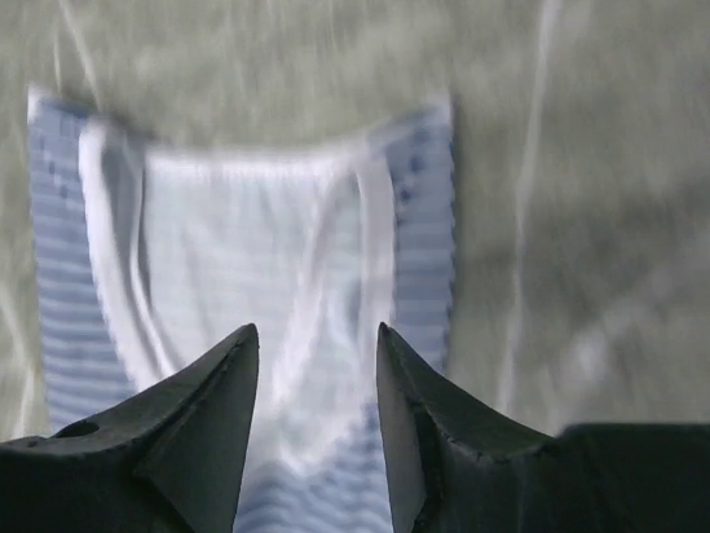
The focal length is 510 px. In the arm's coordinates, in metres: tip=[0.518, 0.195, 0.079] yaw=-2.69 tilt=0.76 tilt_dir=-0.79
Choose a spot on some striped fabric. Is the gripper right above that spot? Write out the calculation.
Striped fabric: pixel (316, 531)
Spot straight below the gripper: (364, 299)
Error right in the image ≈ -0.022 m
Error up in the image ≈ -0.109 m
Image right, in the arm's axes = (cos(yaw), sin(yaw)) = (cos(-2.69), sin(-2.69)) = (-0.900, -0.436)
Image up, in the arm's axes = (-sin(yaw), cos(yaw)) = (0.436, -0.900)
Move = error right × image right + error up × image up = -0.022 × (-0.900, -0.436) + (-0.109) × (0.436, -0.900) = (-0.028, 0.108) m
Target = tip + move = (0.518, 0.195) + (-0.028, 0.108) = (0.490, 0.303) m
Distance to move = √((-0.028)² + 0.108²) = 0.112 m
Lined up (within 0.02 m)? 0.112 ≥ 0.02, so no
